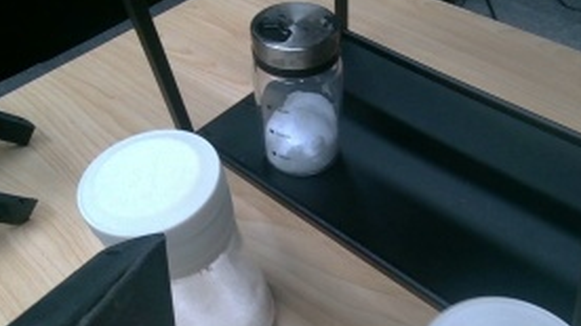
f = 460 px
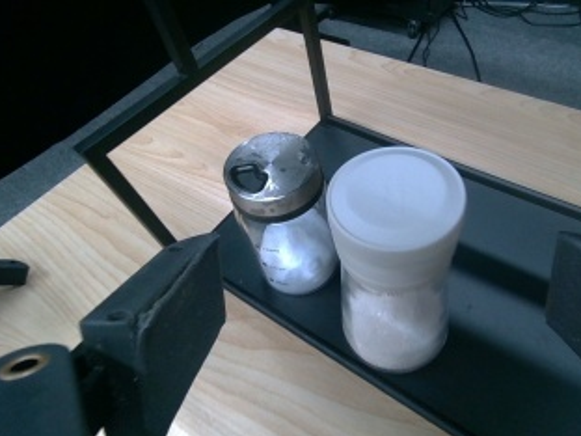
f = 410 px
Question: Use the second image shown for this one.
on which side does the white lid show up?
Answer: right

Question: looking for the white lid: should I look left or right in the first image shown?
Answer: left

